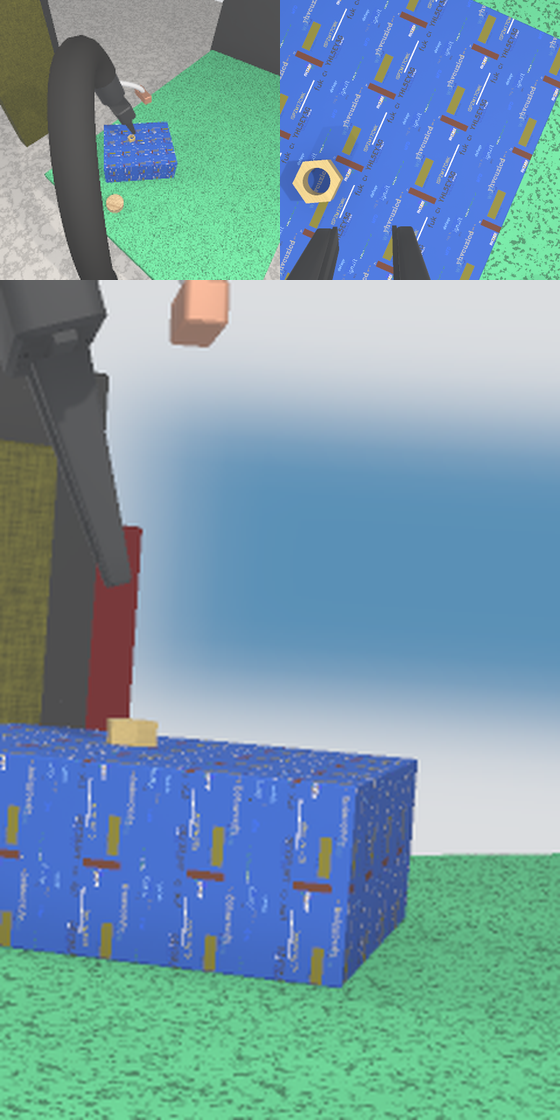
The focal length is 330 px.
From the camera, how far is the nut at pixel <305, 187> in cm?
20.3
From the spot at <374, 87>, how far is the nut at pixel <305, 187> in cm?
7.8
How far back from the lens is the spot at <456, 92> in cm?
22.6
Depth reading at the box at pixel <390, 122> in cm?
22.0
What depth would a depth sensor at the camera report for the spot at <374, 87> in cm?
22.0
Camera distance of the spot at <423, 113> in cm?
22.3
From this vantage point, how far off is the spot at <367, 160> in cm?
21.7
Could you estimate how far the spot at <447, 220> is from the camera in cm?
22.1
